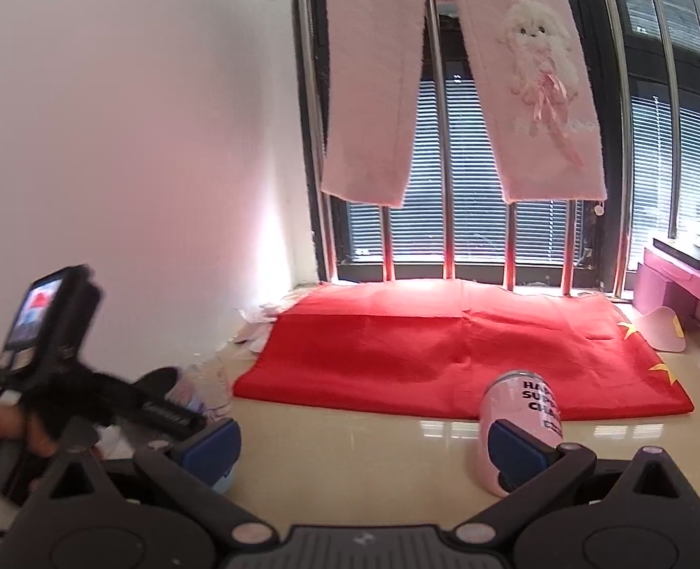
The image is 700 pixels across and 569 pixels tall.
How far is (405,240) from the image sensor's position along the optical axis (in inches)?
33.77

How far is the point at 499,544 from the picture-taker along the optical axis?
0.156 feet

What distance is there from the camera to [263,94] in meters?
0.82

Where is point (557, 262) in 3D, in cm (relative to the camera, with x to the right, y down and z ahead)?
(49.1, -6.4, 81.0)

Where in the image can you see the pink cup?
(523, 423)

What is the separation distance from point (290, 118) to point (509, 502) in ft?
3.09

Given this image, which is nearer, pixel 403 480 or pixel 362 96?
pixel 403 480

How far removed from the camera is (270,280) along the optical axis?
88.7cm

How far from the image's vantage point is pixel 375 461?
370 mm

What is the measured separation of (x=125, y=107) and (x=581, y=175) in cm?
74.0

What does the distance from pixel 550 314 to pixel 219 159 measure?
2.231 ft

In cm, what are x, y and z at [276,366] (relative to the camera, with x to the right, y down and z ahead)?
(-11.4, 12.4, 56.7)

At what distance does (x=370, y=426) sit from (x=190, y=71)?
2.125 feet

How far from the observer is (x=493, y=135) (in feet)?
2.07

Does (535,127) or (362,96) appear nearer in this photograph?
(535,127)

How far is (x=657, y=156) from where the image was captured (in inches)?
24.65

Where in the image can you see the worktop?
(365,454)

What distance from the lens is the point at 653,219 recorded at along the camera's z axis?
669mm

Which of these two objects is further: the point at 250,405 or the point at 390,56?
the point at 390,56
